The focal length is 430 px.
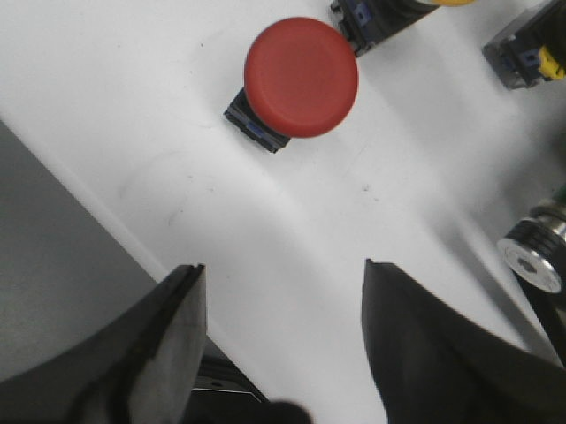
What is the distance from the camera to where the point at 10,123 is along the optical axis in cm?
19.1

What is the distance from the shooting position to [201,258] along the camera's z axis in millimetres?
209

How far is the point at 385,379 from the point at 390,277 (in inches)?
0.93

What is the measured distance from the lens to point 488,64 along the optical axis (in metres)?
0.23

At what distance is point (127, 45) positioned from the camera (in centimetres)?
19.8

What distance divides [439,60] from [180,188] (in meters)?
0.15

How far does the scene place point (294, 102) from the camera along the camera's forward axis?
14.0 centimetres

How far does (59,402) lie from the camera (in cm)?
5.9

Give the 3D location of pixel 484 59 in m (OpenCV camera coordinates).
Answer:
(0.107, -0.071, 0.233)

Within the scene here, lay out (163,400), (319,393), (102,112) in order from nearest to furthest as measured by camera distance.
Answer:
(163,400)
(102,112)
(319,393)

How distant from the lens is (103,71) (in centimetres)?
19.7

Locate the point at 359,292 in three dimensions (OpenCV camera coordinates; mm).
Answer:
(39, 52, 227)

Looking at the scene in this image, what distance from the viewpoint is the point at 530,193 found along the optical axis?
0.24 m

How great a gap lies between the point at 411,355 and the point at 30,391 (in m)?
0.07

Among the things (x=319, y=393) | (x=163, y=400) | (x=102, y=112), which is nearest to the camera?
(x=163, y=400)

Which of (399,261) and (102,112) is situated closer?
(102,112)

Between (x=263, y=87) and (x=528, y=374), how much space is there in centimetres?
10.3

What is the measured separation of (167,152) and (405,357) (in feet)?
0.48

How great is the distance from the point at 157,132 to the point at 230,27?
61 millimetres

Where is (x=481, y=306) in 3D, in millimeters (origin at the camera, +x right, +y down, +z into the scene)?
(109, 63, 240)

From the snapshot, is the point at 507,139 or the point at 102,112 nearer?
the point at 102,112

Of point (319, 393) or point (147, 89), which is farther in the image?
point (319, 393)

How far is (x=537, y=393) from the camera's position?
0.06 metres
